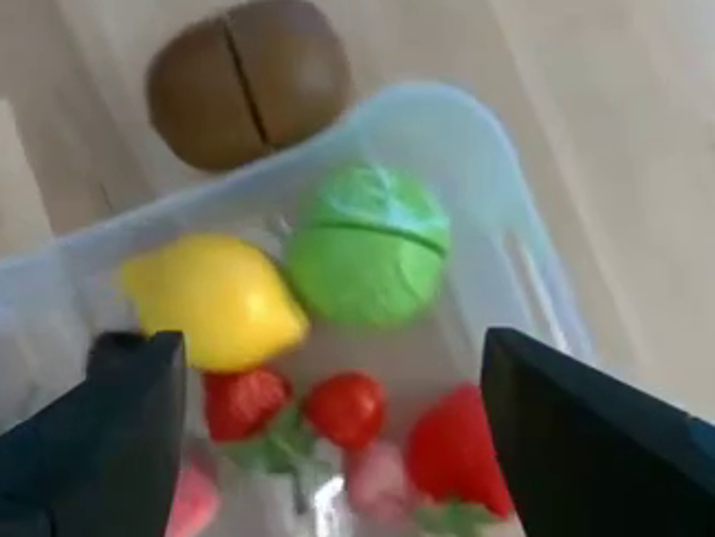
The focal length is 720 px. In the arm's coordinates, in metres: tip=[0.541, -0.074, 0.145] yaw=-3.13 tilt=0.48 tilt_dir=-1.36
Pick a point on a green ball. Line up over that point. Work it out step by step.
Green ball: pixel (370, 245)
Going straight down, the gripper lands at: (345, 338)
Error right in the image ≈ 0.007 m
Error up in the image ≈ 0.028 m
Image right, in the arm's axes = (cos(yaw), sin(yaw)) = (cos(-3.13), sin(-3.13)) = (-1.000, -0.012)
Image up, in the arm's axes = (-sin(yaw), cos(yaw)) = (0.012, -1.000)
Move = error right × image right + error up × image up = 0.007 × (-1.000, -0.012) + 0.028 × (0.012, -1.000) = (-0.007, -0.028) m
Goal = tip + move = (0.541, -0.074) + (-0.007, -0.028) = (0.534, -0.102) m
Length of the move = √((-0.007)² + (-0.028)²) = 0.029 m
Lined up to begin with (within 0.02 m)? 0.029 ≥ 0.02, so no
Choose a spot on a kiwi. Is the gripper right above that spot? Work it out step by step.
Kiwi: pixel (245, 78)
Going straight down, the gripper lands at: (345, 338)
Error right in the image ≈ -0.029 m
Error up in the image ≈ 0.079 m
Image right, in the arm's axes = (cos(yaw), sin(yaw)) = (cos(-3.13), sin(-3.13)) = (-1.000, -0.012)
Image up, in the arm's axes = (-sin(yaw), cos(yaw)) = (0.012, -1.000)
Move = error right × image right + error up × image up = -0.029 × (-1.000, -0.012) + 0.079 × (0.012, -1.000) = (0.030, -0.079) m
Goal = tip + move = (0.541, -0.074) + (0.030, -0.079) = (0.571, -0.153) m
Length of the move = √(0.030² + (-0.079)²) = 0.085 m
Lined up (within 0.02 m)? 0.085 ≥ 0.02, so no
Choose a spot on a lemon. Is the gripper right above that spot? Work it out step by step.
Lemon: pixel (214, 300)
Going straight down, the gripper lands at: (345, 338)
Error right in the image ≈ -0.039 m
Error up in the image ≈ 0.012 m
Image right, in the arm's axes = (cos(yaw), sin(yaw)) = (cos(-3.13), sin(-3.13)) = (-1.000, -0.012)
Image up, in the arm's axes = (-sin(yaw), cos(yaw)) = (0.012, -1.000)
Move = error right × image right + error up × image up = -0.039 × (-1.000, -0.012) + 0.012 × (0.012, -1.000) = (0.039, -0.012) m
Goal = tip + move = (0.541, -0.074) + (0.039, -0.012) = (0.580, -0.086) m
Length of the move = √(0.039² + (-0.012)²) = 0.041 m
Lined up (within 0.02 m)? 0.041 ≥ 0.02, so no
